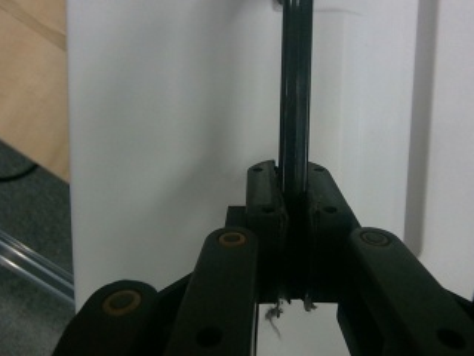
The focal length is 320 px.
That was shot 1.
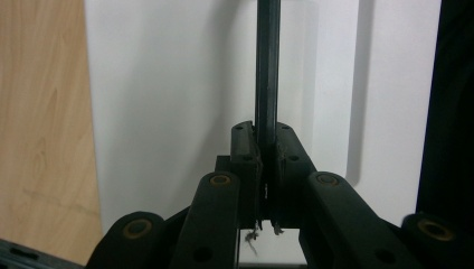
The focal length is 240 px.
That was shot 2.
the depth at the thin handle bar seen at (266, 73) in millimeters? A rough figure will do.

87 millimeters

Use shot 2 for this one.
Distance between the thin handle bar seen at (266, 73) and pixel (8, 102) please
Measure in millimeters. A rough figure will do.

420 millimeters

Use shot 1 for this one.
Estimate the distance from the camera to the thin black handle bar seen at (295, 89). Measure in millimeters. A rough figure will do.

87 millimeters

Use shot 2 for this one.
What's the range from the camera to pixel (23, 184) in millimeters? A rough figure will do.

352 millimeters

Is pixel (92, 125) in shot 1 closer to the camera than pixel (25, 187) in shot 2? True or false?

true

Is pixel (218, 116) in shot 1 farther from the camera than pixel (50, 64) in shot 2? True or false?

false

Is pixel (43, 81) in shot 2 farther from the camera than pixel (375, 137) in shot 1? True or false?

true

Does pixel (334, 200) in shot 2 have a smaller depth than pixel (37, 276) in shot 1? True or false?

true

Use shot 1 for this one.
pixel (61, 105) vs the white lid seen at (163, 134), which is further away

pixel (61, 105)

